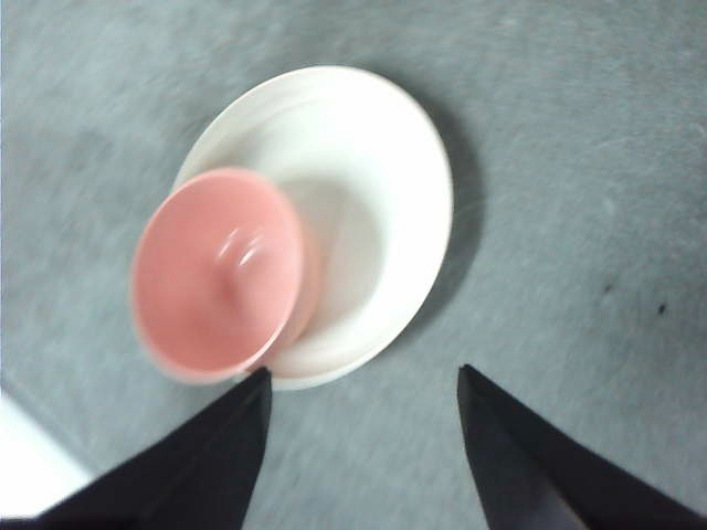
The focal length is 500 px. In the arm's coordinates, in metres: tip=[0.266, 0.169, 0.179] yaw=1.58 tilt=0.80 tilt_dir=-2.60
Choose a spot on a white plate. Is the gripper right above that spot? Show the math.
White plate: pixel (345, 142)
Where the gripper would land: (501, 402)
Gap right in the picture ~ -0.085 m
Gap up in the picture ~ 0.163 m
Picture right, in the arm's axes = (cos(yaw), sin(yaw)) = (cos(1.58), sin(1.58)) = (-0.009, 1.000)
Picture up, in the arm's axes = (-sin(yaw), cos(yaw)) = (-1.000, -0.009)
Move = gap right * picture right + gap up * picture up = -0.085 * (-0.009, 1.000) + 0.163 * (-1.000, -0.009) = (-0.162, -0.086) m
Goal = tip + move = (0.266, 0.169) + (-0.162, -0.086) = (0.104, 0.083) m
Length of the move = sqrt((-0.162)**2 + (-0.086)**2) = 0.183 m
Lined up (within 0.02 m)? 0.183 >= 0.02, so no
